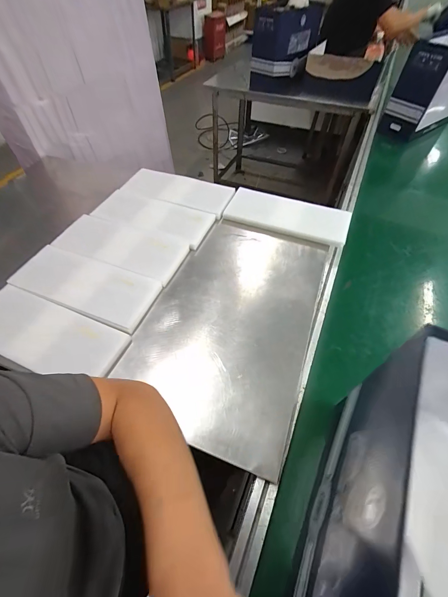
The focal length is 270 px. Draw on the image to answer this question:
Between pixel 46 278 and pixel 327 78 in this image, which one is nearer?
pixel 46 278

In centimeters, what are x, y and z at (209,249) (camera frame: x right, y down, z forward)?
(-4.3, -14.6, 82.4)

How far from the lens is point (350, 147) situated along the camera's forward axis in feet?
5.596

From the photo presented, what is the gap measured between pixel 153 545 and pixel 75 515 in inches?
6.64

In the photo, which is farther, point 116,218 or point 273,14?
point 273,14

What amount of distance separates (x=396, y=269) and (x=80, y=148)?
54.43 inches

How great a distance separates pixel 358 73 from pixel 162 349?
177.7 centimetres

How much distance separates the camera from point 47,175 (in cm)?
109.1

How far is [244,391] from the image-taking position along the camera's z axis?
57.4 cm

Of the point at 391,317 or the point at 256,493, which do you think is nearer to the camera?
the point at 256,493

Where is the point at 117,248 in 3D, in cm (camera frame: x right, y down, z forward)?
(-31.4, -14.4, 79.5)

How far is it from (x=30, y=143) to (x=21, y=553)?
1436 mm

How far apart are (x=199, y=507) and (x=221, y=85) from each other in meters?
2.370

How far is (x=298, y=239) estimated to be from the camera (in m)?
0.851

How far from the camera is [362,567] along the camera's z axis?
390 mm

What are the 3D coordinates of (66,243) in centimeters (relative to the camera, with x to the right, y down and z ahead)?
(-48.0, -16.6, 81.8)

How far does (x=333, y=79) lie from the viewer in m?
1.547

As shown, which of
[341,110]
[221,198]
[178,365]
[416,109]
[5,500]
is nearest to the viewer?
[5,500]

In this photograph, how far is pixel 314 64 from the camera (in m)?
1.509

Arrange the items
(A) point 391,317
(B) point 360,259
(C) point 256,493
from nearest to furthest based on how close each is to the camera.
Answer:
(C) point 256,493, (A) point 391,317, (B) point 360,259

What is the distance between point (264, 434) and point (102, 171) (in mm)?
1173

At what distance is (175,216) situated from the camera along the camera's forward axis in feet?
2.933

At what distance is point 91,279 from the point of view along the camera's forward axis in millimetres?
725
